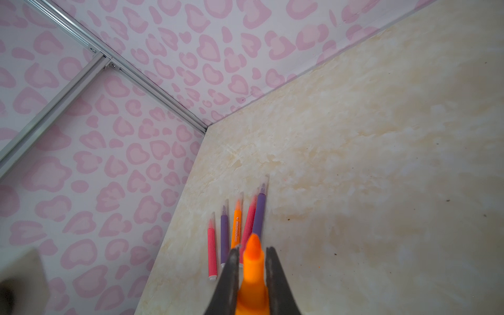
### Sideways move to line up with the purple pen near [263, 187], please. Round it. Tell me briefly.
Roughly 3 centimetres right.

### Give me the range from the camera to the purple pen near [263, 187]. Round it. Tell me briefly.
I'd estimate 36 centimetres.

### is the bare orange pen near [237, 218] left of the jaws
Write 1 for yes and 0 for no.
1

### Compute the distance along the gripper's forward axis from the finger tips to the bare orange pen near [237, 218]. Round it. Tell me briefly.
The bare orange pen near [237, 218] is 21 centimetres ahead.

